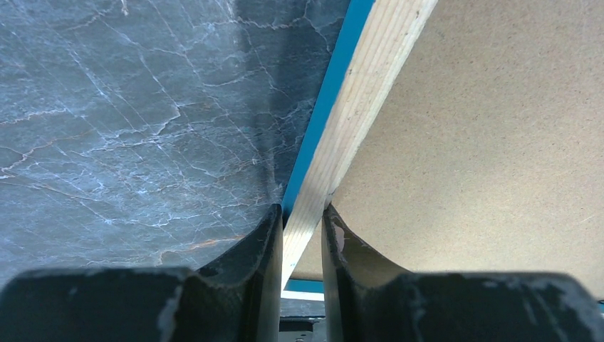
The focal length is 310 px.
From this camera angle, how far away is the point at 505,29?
0.306 feet

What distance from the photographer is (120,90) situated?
0.108 m

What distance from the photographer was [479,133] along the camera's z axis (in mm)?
126

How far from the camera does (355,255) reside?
0.088 m

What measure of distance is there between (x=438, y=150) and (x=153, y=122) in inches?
4.65

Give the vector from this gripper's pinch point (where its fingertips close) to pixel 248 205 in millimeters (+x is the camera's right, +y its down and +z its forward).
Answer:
(-29, -1, 14)

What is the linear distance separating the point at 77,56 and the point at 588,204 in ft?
0.809

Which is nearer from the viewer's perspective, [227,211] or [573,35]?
[573,35]

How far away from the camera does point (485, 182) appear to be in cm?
15.1

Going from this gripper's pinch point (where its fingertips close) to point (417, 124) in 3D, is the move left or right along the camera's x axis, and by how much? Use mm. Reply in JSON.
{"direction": "right", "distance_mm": 46}

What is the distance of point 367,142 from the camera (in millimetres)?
129

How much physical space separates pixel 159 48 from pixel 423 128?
10.0cm

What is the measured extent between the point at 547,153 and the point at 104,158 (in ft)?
0.642

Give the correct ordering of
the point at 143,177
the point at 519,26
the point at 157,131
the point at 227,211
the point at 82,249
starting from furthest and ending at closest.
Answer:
1. the point at 82,249
2. the point at 227,211
3. the point at 143,177
4. the point at 157,131
5. the point at 519,26

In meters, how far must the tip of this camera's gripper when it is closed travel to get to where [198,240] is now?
0.080

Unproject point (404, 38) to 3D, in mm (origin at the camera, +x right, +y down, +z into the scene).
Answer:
(29, -40, 91)

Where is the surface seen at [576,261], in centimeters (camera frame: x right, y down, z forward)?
(19.9, 6.6, 22.5)

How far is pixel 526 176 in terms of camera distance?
147 millimetres

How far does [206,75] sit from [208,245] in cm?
12.3

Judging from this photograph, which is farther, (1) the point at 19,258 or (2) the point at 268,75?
(1) the point at 19,258

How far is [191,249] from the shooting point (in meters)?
0.198

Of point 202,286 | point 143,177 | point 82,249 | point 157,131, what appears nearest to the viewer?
point 202,286

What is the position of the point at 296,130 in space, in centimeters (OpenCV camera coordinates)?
(-0.4, -1.7, 12.4)

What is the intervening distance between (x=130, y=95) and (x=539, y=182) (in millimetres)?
186

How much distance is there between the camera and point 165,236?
7.32 inches

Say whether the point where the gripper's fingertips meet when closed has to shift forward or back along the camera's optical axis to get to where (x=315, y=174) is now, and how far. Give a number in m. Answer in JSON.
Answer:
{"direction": "back", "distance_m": 0.020}
